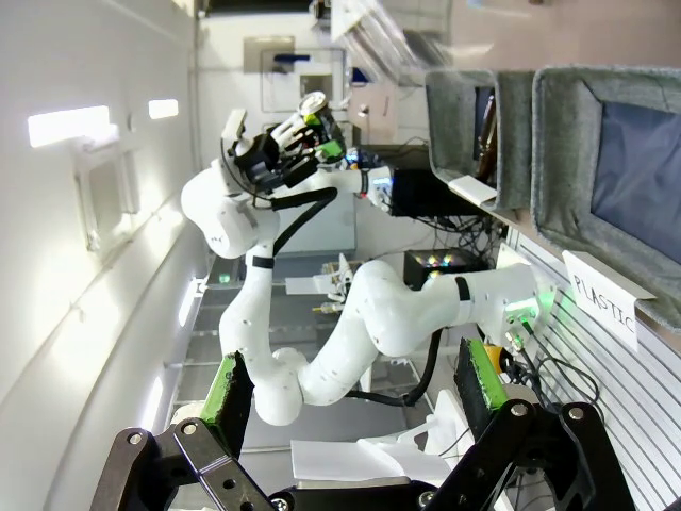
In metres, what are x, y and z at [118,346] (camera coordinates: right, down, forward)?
(-1.579, 0.595, 2.396)

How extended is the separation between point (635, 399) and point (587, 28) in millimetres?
582

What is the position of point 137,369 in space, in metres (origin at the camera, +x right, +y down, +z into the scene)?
(-1.576, 0.831, 2.643)

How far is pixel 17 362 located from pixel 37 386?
0.20m

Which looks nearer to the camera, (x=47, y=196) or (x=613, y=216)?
(x=613, y=216)

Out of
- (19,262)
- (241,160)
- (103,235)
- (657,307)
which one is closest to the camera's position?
(657,307)

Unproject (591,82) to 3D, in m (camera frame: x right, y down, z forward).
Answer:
(0.314, -0.226, 0.376)

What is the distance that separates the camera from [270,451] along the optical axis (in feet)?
9.76

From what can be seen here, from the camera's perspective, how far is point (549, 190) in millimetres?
453

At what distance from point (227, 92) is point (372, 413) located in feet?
15.09

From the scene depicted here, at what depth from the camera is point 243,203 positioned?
26.83 inches

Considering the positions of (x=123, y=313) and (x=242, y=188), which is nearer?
(x=242, y=188)

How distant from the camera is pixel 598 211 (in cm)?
43.0

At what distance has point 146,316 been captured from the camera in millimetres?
2933

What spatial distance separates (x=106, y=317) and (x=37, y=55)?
1.72 m

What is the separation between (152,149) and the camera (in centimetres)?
324.5

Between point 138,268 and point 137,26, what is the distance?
2.17m

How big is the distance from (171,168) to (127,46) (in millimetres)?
1515

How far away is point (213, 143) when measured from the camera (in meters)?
5.22

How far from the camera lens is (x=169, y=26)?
11.519 ft

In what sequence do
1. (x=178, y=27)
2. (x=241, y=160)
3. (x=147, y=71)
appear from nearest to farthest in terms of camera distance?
(x=241, y=160), (x=147, y=71), (x=178, y=27)

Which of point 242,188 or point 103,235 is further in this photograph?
point 103,235

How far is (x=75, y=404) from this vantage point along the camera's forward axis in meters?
1.72
